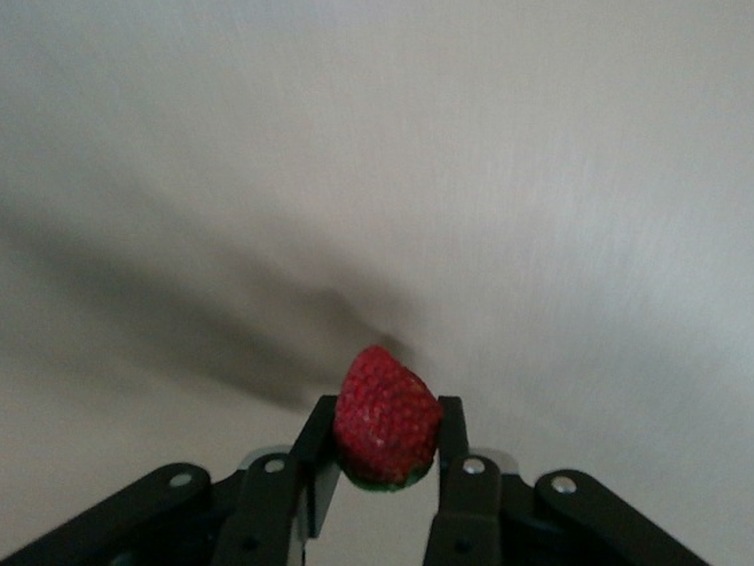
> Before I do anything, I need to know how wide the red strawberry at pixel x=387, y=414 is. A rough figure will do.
roughly 0.03m
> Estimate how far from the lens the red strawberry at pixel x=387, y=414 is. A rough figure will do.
I'd say 0.13m.
